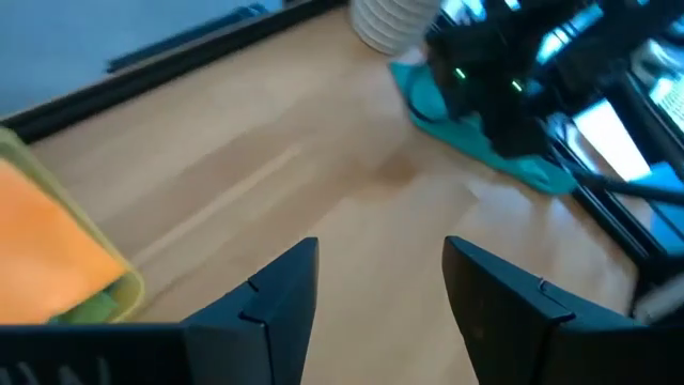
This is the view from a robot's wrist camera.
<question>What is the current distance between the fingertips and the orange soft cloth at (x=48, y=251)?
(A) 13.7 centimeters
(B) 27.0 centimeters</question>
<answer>(B) 27.0 centimeters</answer>
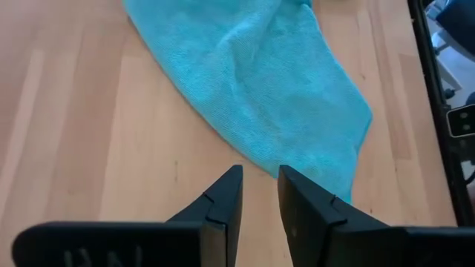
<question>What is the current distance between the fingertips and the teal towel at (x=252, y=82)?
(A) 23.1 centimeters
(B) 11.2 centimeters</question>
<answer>(A) 23.1 centimeters</answer>
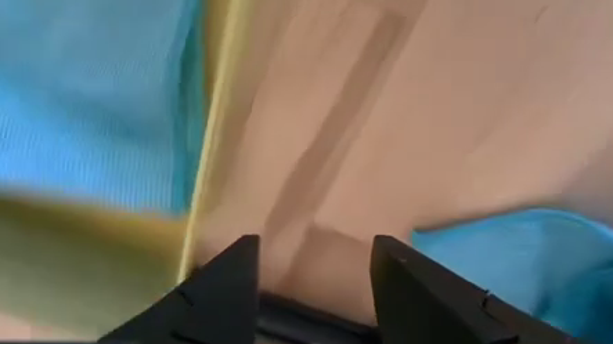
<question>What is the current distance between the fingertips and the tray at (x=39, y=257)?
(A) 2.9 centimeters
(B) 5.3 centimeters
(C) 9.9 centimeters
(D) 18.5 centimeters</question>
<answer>(D) 18.5 centimeters</answer>
